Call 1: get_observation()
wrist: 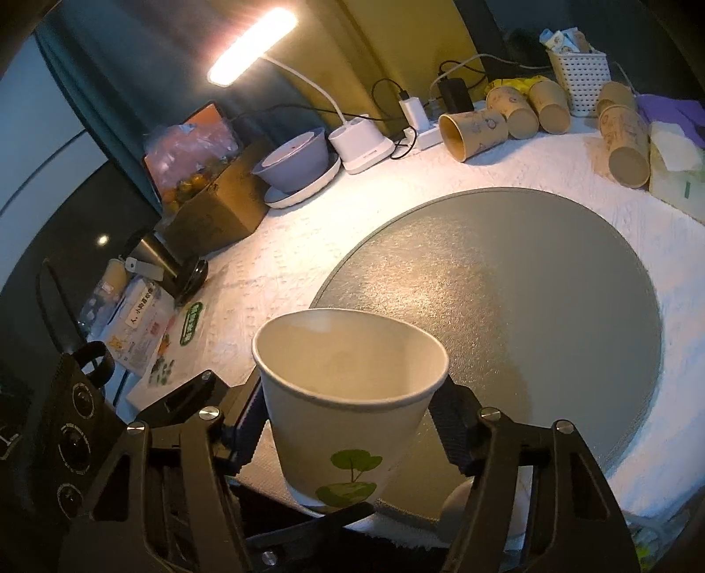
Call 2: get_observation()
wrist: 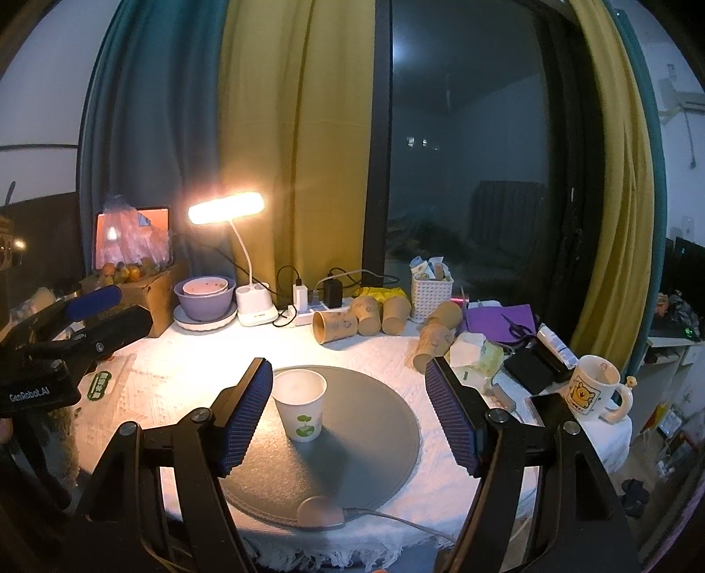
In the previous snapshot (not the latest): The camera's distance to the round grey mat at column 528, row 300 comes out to 16 centimeters.
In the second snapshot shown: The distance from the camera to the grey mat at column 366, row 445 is 32 centimeters.
